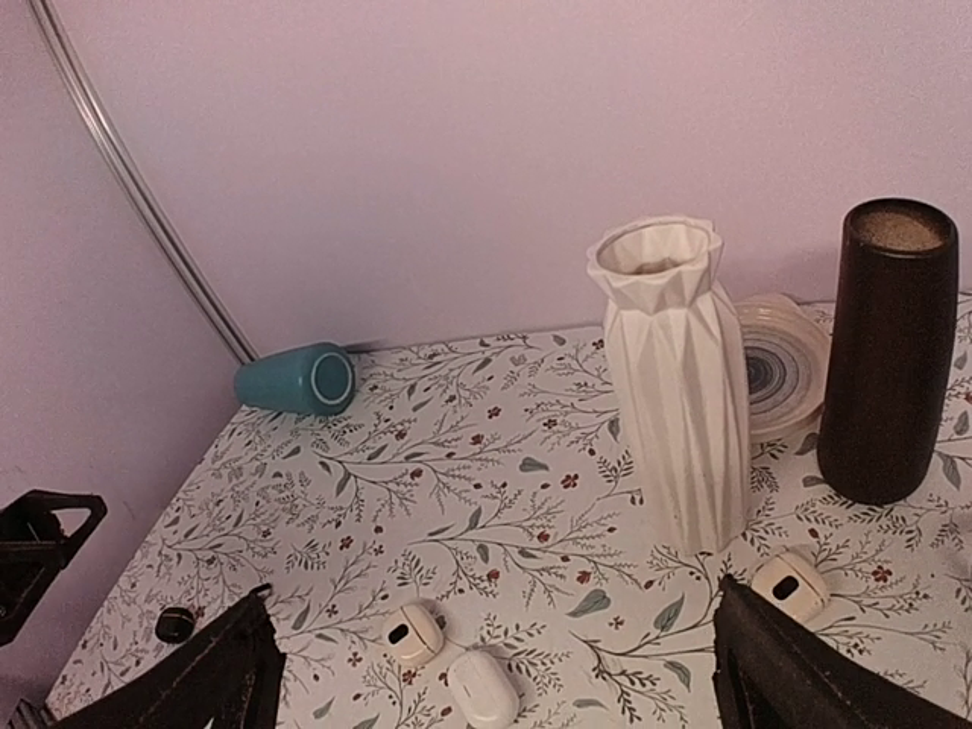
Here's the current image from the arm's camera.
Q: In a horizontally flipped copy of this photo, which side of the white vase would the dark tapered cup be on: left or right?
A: left
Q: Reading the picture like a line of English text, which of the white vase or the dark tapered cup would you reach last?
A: the dark tapered cup
